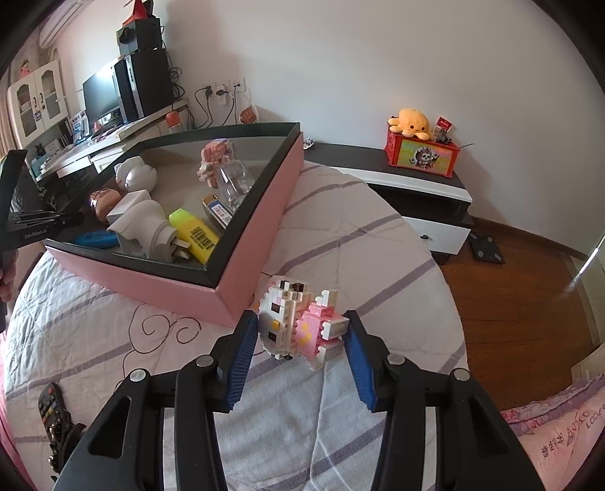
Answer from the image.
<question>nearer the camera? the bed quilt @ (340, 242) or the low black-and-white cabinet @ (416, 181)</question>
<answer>the bed quilt</answer>
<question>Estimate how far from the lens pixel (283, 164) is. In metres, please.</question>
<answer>0.197 m</answer>
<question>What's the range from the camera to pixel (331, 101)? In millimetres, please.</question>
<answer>953 mm</answer>
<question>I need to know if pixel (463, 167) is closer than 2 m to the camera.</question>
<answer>yes</answer>
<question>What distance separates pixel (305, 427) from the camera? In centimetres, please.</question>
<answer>10.1 cm</answer>
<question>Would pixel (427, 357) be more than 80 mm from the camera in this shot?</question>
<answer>yes</answer>
